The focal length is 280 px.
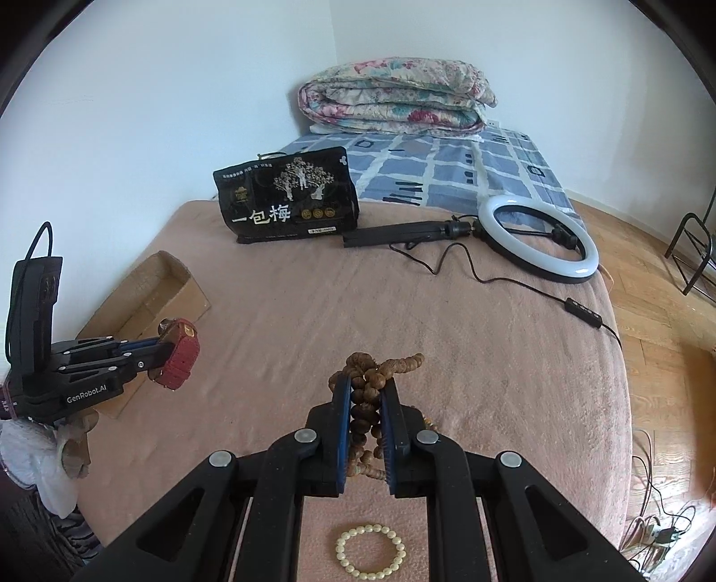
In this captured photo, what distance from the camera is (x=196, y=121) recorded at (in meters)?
0.54

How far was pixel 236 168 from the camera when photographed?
1.227ft

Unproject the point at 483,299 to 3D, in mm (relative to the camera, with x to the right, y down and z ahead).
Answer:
(164, -15, 341)

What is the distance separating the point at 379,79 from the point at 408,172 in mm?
460

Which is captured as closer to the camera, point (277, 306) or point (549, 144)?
point (277, 306)

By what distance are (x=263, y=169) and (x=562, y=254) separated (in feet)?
1.73

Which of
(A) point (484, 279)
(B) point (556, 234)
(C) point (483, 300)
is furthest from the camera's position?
(B) point (556, 234)

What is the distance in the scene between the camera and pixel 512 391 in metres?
0.26

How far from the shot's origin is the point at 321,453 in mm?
71

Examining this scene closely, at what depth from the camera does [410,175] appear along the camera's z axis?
2.060ft

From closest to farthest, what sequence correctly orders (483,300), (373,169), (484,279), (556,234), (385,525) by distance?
1. (385,525)
2. (483,300)
3. (484,279)
4. (556,234)
5. (373,169)

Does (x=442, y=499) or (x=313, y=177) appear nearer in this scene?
(x=442, y=499)

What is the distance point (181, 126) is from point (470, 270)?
0.79 m

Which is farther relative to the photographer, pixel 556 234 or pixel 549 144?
pixel 549 144

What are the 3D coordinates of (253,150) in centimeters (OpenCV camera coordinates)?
(-37.2, -56.2, 79.3)

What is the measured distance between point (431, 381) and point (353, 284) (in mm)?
172

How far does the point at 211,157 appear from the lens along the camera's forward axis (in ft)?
2.12

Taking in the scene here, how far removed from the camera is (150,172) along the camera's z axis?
47.3 centimetres

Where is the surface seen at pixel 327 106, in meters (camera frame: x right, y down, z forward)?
(-0.126, -0.790, 0.847)

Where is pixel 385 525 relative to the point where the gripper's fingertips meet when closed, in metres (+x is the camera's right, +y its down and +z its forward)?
(0.022, 0.155, 0.062)

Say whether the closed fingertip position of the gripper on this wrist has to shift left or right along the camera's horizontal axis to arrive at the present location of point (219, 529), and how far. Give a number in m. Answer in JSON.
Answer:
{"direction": "left", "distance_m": 0.033}

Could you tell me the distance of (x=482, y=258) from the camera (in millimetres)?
391

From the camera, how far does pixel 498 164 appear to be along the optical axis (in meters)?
0.68

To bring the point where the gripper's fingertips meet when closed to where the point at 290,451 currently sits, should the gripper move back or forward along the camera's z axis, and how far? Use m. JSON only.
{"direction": "back", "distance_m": 0.062}

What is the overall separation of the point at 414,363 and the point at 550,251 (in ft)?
1.38

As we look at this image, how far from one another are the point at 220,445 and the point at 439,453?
0.889 ft

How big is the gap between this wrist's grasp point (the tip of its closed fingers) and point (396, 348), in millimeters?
183
